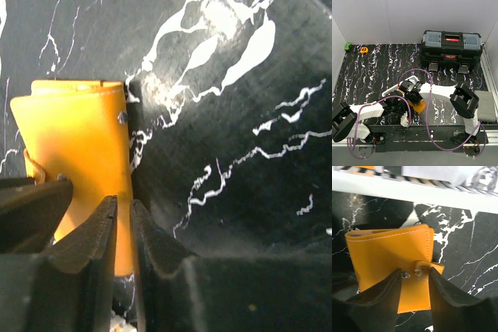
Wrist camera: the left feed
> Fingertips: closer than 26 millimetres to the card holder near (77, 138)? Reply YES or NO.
NO.
